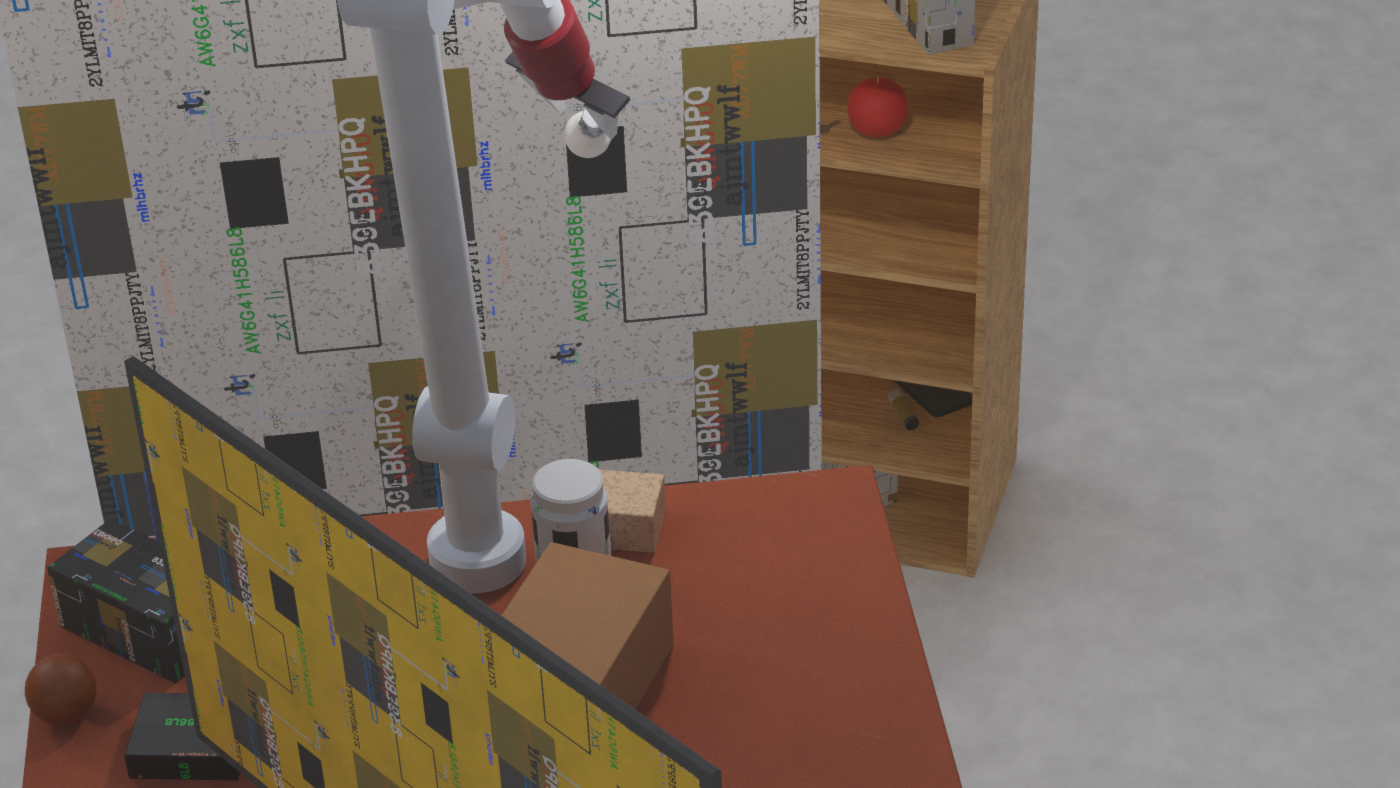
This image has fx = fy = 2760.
Please report the distance between the lens and the bulb located at column 585, row 136. Answer in metres. -> Approx. 2.53 meters
Please report the distance between the lens and the box located at column 119, row 598. Answer in metres. -> Approx. 2.25 meters
Please report the distance between the lens and the jar located at column 570, row 507. Answer in metres. -> Approx. 2.27 meters
Please report the distance between the lens and the spot at column 400, row 251. Answer in metres. -> Approx. 2.70 meters
Please report the distance between the lens and the ball located at column 60, row 689. Answer in metres. -> Approx. 2.19 meters
Please report the distance between the lens and the spot at column 459, row 567. Answer in metres. -> Approx. 2.32 meters
